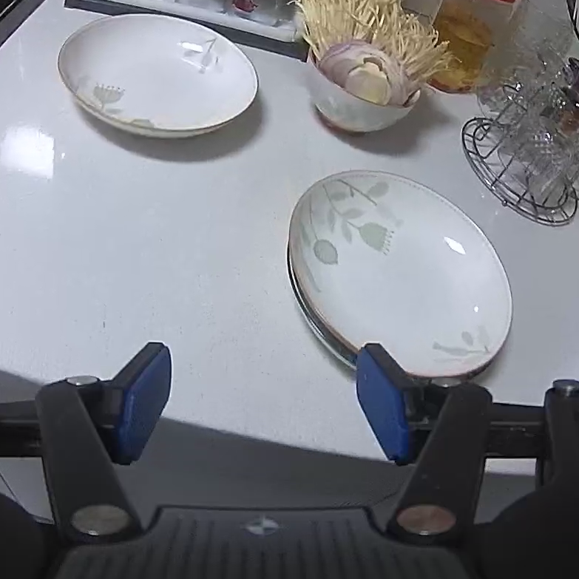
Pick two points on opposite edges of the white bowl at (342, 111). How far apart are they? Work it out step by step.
Physical size: about 9.4 cm
Edges: (308, 90), (404, 117)
Apparent size = sqrt((404 - 308)^2 + (117 - 90)^2) = 100 px
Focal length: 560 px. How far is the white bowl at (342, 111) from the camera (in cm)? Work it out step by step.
Distance from the camera = focal length * physical size / apparent size = 560 * 9.4 / 100 = 52.6 cm
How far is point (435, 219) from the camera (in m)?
0.461
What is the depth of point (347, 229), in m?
0.446
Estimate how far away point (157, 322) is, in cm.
35.8
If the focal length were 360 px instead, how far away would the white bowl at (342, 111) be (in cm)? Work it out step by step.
Distance from the camera = focal length * physical size / apparent size = 360 * 9.4 / 100 = 33.8 cm
